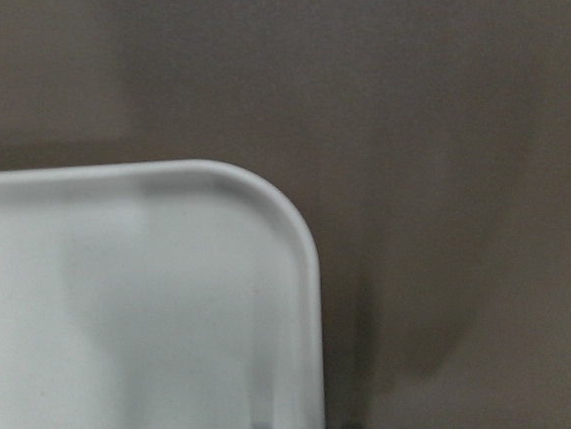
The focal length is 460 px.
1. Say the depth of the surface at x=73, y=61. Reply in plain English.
I'd say 12.8 centimetres.
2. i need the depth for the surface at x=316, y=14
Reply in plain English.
I'd say 12.6 centimetres.
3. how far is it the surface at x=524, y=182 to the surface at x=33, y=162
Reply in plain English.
About 14.8 centimetres apart.
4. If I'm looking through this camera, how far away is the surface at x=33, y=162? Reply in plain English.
About 13.5 centimetres.
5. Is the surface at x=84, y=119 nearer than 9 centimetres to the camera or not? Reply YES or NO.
NO.
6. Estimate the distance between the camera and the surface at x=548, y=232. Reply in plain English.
That's 14.4 centimetres.
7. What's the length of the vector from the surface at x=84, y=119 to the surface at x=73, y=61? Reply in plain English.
Straight line: 1.6 centimetres.
